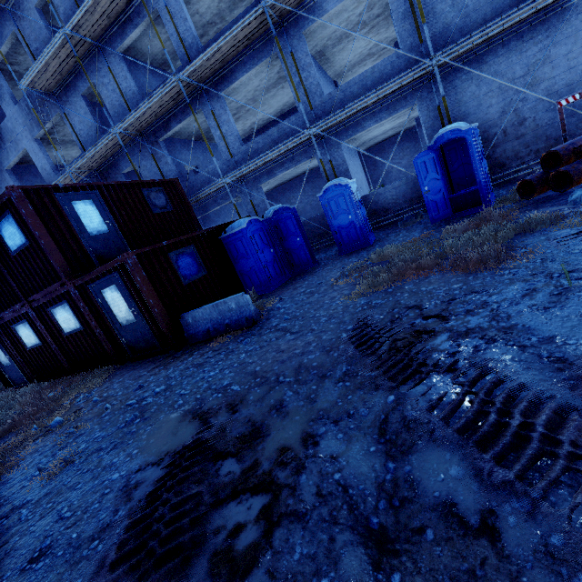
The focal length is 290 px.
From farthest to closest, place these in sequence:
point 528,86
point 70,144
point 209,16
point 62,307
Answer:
point 70,144, point 209,16, point 528,86, point 62,307

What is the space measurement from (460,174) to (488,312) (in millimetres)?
7217

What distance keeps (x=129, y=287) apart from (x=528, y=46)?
13.4 m

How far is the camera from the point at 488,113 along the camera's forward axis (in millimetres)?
9656

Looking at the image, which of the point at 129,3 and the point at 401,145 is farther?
the point at 401,145

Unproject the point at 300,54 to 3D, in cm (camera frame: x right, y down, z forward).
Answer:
(36, -884, 1086)

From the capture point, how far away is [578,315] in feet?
9.11

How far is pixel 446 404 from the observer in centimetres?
243

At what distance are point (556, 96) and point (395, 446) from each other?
40.2ft

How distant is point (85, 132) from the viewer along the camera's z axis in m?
15.5

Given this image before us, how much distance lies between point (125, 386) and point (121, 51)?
15.5 metres

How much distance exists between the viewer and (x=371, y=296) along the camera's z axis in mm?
5391

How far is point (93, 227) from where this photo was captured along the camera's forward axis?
8.63 metres

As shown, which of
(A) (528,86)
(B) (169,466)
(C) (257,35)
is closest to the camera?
(B) (169,466)

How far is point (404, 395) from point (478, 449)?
30.5 inches

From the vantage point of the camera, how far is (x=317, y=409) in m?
3.19

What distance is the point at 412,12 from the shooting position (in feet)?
30.2

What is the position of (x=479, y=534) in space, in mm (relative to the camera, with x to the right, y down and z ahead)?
(1068, 1376, 1646)

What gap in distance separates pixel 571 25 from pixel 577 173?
636 cm

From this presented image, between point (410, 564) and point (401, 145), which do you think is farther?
point (401, 145)

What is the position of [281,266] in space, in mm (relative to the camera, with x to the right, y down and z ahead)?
(-324, -818, 9883)

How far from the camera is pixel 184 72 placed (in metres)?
11.0
